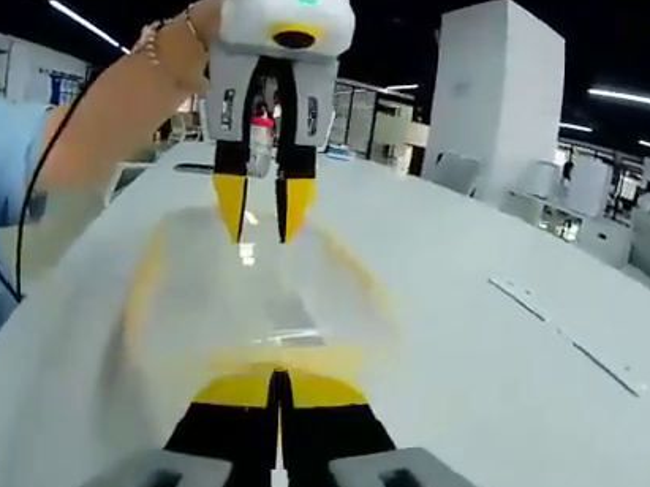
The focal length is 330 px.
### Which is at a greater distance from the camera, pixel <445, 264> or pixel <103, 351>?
pixel <445, 264>

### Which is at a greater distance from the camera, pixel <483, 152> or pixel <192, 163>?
pixel <483, 152>

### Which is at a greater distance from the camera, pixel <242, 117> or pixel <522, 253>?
pixel <522, 253>

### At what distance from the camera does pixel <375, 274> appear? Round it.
17 inches

